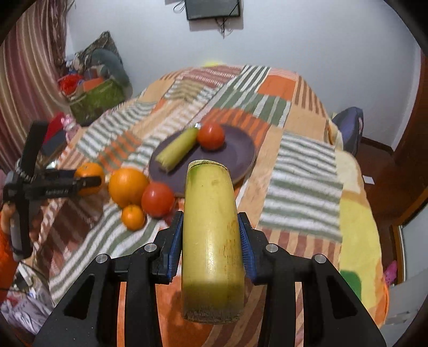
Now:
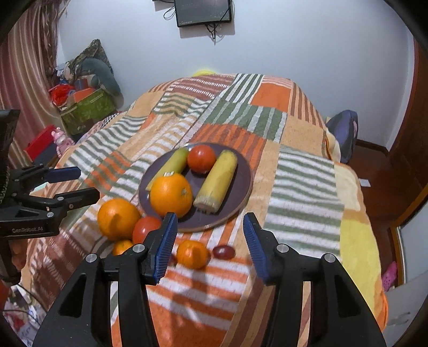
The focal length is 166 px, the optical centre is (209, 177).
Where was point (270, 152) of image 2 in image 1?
[274, 134]
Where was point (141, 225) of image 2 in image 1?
[151, 189]
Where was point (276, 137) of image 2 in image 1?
[280, 122]
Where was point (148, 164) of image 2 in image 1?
[158, 141]
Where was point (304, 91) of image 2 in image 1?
[309, 83]
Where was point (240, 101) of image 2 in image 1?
[246, 90]
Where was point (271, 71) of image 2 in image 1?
[277, 64]
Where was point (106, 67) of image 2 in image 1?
[116, 58]
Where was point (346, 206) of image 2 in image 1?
[346, 187]
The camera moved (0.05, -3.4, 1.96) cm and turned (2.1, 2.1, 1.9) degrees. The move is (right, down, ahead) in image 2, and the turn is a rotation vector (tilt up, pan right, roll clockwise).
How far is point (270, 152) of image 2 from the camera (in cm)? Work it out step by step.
Match in image 1: (274, 134)
Lens distortion: too large to triangulate
Estimated depth ≈ 31.3 cm
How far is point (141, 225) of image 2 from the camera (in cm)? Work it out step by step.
Match in image 1: (151, 189)
Lens distortion: too large to triangulate
Estimated depth ≈ 18.4 cm
